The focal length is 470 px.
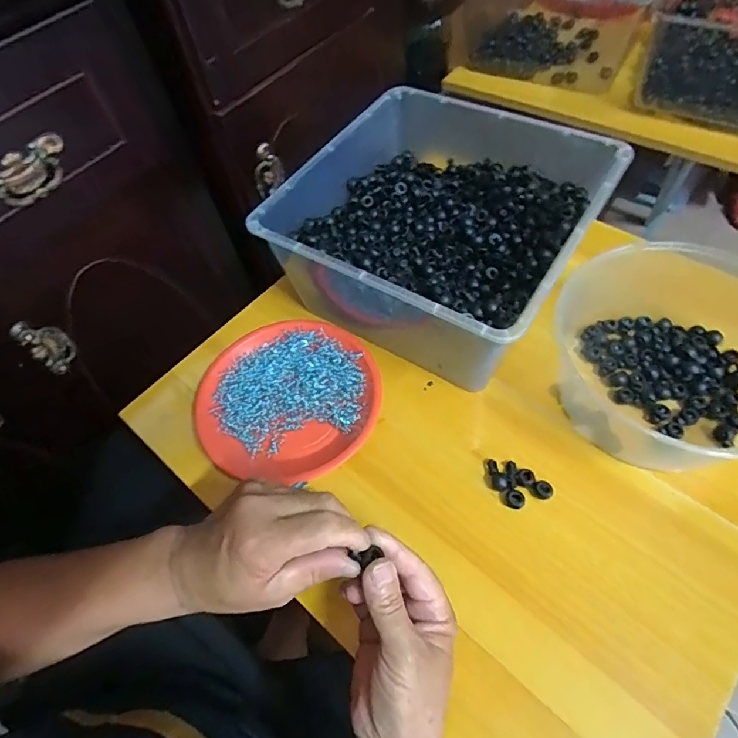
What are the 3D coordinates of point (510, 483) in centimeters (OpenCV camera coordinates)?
(13.5, 10.9, 45.0)

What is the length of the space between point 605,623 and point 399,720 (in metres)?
0.20

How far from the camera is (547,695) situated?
0.37m

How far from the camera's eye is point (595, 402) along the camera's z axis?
480 millimetres

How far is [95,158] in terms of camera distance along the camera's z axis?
1.597ft

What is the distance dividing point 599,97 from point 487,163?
0.41 meters

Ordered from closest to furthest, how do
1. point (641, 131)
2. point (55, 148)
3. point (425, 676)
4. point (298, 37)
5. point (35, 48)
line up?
point (425, 676), point (35, 48), point (55, 148), point (298, 37), point (641, 131)

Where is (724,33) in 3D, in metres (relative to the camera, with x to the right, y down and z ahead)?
(0.628, -0.591, 0.829)

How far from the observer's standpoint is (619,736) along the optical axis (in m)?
0.35

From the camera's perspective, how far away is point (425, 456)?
480mm

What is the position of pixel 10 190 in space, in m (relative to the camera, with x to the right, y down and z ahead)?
(-0.332, -0.165, 0.435)

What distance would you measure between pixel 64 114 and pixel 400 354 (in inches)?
16.01

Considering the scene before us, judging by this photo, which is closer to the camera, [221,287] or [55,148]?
[55,148]

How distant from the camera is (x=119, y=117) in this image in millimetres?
488

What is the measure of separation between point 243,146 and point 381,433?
1.350 ft

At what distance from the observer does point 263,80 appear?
57.4 cm

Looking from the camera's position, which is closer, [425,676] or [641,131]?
[425,676]

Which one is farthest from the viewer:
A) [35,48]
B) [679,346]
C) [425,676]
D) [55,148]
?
[679,346]

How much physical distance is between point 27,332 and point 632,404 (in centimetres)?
66.3

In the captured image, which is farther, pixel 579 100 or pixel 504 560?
pixel 579 100

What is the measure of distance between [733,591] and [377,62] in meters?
0.86

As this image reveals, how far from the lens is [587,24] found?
0.94m

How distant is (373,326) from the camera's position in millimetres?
544
